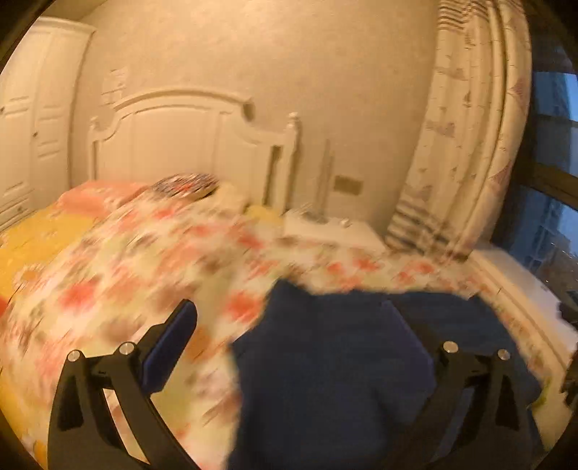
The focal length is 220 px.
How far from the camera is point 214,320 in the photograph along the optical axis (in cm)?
30.4

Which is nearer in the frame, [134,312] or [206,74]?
[134,312]

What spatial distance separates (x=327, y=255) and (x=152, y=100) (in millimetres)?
1386

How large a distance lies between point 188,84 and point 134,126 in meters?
0.457

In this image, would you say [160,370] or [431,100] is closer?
[160,370]

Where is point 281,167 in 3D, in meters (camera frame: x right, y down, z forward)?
(-0.034, -0.397, 1.207)

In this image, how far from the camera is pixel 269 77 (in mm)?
1036

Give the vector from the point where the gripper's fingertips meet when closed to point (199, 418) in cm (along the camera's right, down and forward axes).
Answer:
(-9.6, 16.1, 3.8)

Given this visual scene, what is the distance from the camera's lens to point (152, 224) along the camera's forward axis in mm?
419

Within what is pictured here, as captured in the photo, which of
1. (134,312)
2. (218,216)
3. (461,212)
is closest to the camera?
(134,312)

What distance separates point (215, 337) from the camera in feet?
0.920

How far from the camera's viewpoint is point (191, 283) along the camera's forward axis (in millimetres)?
322

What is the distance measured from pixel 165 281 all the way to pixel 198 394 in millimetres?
175

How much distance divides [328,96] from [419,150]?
59.4 cm

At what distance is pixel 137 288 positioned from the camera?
0.265 metres

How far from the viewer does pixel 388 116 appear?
1107mm

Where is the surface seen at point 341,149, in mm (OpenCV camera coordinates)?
(316, -524, 1210)

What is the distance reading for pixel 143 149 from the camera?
1.145 m

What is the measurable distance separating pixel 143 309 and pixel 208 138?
1.153 meters

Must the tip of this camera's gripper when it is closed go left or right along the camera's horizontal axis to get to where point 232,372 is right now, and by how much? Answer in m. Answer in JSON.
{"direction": "left", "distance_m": 0.068}

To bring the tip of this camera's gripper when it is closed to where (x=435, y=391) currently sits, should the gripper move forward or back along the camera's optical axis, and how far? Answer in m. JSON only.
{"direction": "back", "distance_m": 0.085}

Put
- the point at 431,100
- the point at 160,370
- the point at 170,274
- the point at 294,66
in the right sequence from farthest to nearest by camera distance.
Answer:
1. the point at 294,66
2. the point at 431,100
3. the point at 170,274
4. the point at 160,370

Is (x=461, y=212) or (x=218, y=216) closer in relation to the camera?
(x=218, y=216)

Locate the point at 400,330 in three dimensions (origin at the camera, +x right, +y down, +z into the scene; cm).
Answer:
(5.2, 4.2, 8.7)

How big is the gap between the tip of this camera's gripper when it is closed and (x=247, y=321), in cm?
22.2

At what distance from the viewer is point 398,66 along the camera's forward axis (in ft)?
3.109

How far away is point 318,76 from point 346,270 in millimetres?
1133
